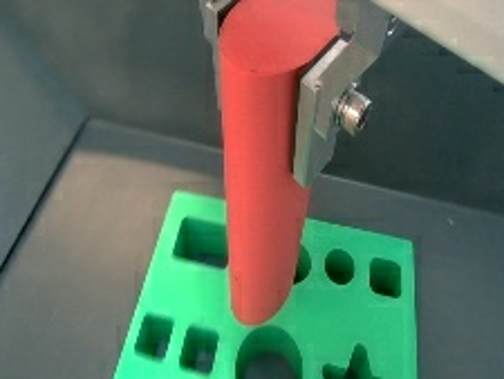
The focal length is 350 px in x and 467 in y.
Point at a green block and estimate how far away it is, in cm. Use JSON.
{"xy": [341, 348], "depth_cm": 27.6}
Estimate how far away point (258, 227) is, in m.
0.154
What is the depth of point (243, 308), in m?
0.209
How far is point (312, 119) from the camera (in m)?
0.112
